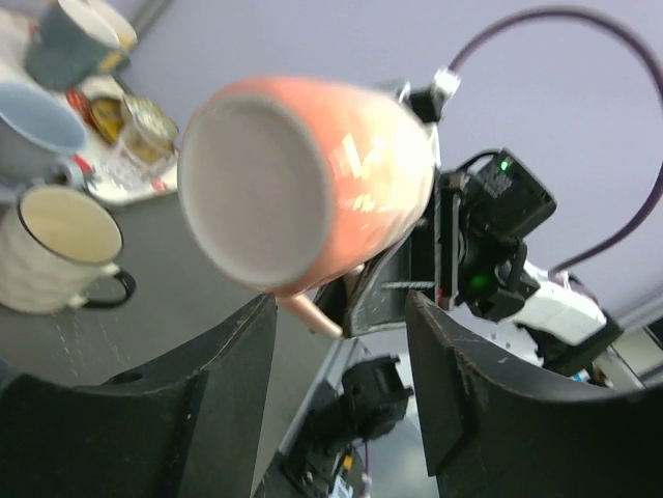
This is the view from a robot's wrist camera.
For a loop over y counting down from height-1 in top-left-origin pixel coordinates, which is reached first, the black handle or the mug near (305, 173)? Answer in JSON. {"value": "the black handle"}
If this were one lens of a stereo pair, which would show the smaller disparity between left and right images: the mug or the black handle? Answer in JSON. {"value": "the black handle"}
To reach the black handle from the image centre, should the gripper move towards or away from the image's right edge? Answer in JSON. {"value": "away from"}
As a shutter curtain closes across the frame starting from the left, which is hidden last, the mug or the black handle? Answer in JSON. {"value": "the mug"}
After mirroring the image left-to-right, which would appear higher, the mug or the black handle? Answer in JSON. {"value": "the mug"}
